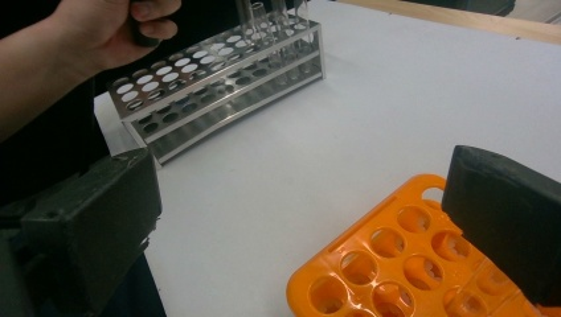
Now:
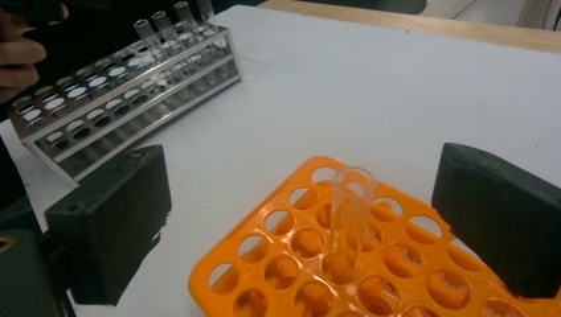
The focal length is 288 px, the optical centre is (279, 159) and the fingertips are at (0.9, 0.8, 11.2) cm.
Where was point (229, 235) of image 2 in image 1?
[330, 248]
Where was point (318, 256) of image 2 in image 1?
[436, 291]
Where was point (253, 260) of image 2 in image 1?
[358, 281]
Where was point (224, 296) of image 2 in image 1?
[327, 315]
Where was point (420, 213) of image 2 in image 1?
out of view
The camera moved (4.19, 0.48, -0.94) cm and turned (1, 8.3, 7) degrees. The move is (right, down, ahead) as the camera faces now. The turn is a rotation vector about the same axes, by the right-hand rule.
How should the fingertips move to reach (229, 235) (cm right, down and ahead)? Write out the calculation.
In image 1: (330, 248)
Lens distortion: small
With the camera's turn undone = (330, 248) rotated by (-1, -8.3, -7) degrees = (299, 248)
Disparity in x = 299 - 229 = 70 px
Pixels from centre = 299 - 279 = 20 px
Depth = (focal length · move right - pixels from centre · move ahead) / disparity = (288 · 4.19 - 20 · (-0.94)) / 70 = (1206.72 - (-18.8)) / 70 = 1225.52 / 70 = 17.5 cm
Right of the camera = (x - centre x) · depth / focal length = (229 - 279) · 17.5 / 288 = -3.0 cm
Down from the camera = (y - centre y) · depth / focal length = (235 - 159) · 17.5 / 288 = 4.6 cm
Offset = (right, down, depth) - fingertips = (-3.0, 4.6, 17.5) - (0.9, 0.8, 11.2) = (-3.9, 3.8, 6.3) cm
Between the fingers? no
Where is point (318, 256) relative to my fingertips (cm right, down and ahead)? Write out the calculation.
In image 1: (436, 291)
Lens distortion: small
With the camera's turn undone = (436, 291) rotated by (-1, -8.3, -7) degrees = (400, 271)
Disparity in x = 400 - 318 = 82 px
Pixels from centre = 400 - 279 = 121 px
Depth = (focal length · move right - pixels from centre · move ahead) / disparity = (288 · 4.19 - 121 · (-0.94)) / 82 = (1206.72 - (-113.74)) / 82 = 1320.46 / 82 = 16.1 cm
Right of the camera = (x - centre x) · depth / focal length = (318 - 279) · 16.1 / 288 = 2.2 cm
Down from the camera = (y - centre y) · depth / focal length = (256 - 159) · 16.1 / 288 = 5.4 cm
Offset = (right, down, depth) - fingertips = (2.2, 5.4, 16.1) - (0.9, 0.8, 11.2) = (1.3, 4.6, 4.9) cm
Between the fingers? no
